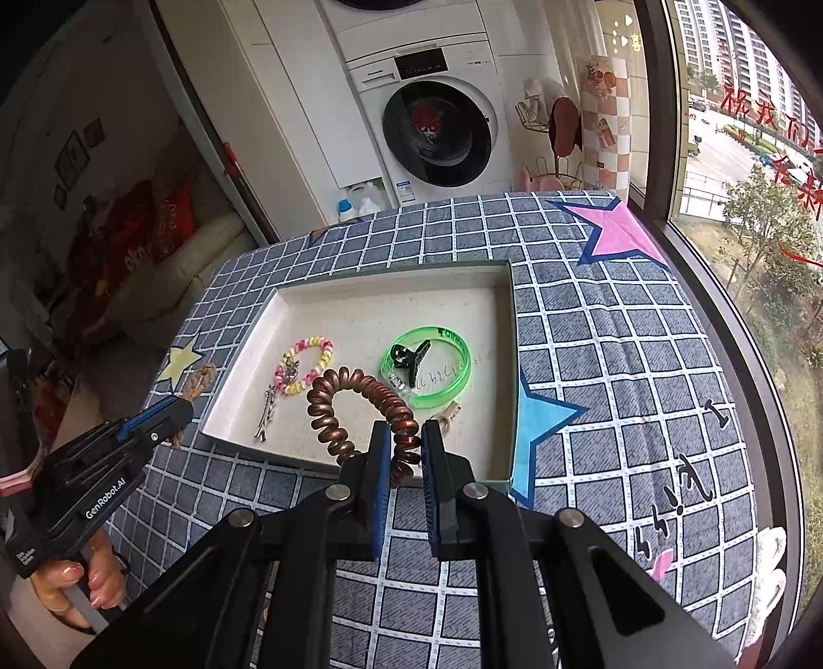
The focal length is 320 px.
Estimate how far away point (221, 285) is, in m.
0.523
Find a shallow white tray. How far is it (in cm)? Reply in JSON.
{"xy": [361, 312], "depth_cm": 34.5}
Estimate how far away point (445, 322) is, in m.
0.300
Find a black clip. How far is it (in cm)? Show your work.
Location: (404, 358)
Edge pixels: (390, 351), (420, 363)
Size in the image = √((420 - 390)² + (363 - 351)²) = 32 px
Real size ≈ 2.7 cm
Distance = focal length × real size / size in the image = 320 × 2.7 / 32 = 27.0 cm
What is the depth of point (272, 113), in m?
0.835
